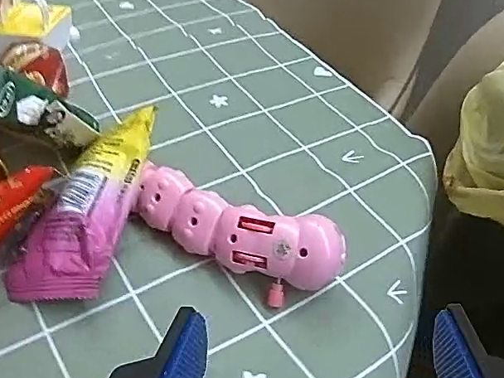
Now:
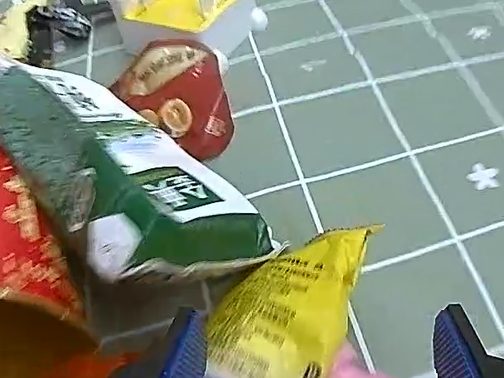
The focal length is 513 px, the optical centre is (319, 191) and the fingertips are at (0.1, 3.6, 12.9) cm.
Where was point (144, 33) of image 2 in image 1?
[4, 40]
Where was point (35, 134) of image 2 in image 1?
out of view
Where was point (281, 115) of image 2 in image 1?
[95, 82]
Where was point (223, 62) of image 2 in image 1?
[60, 52]
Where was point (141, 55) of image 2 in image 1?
[6, 51]
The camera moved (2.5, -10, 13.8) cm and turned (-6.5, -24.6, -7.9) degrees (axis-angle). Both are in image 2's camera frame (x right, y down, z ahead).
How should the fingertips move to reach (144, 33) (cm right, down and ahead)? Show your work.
In image 1: (4, 40)
Lens distortion: too large to triangulate
Depth: about 26.5 cm
Right of the camera: about -9.7 cm
Down from the camera: about -8.8 cm
Offset = (right, down, depth) - fingertips = (-9.7, -8.8, 26.5) - (0.1, 3.6, 12.9) = (-9.8, -12.4, 13.6) cm
Would closing now pinch that exact spot? no
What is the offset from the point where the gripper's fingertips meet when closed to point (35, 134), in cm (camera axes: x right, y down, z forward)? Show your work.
In image 1: out of view, so can't triangulate
Depth: about 16.6 cm
Right of the camera: about -10.4 cm
Down from the camera: about -2.1 cm
Offset = (right, down, depth) - fingertips = (-10.4, -2.1, 16.6) - (0.1, 3.6, 12.9) = (-10.5, -5.7, 3.7) cm
Would closing now pinch that exact spot? no
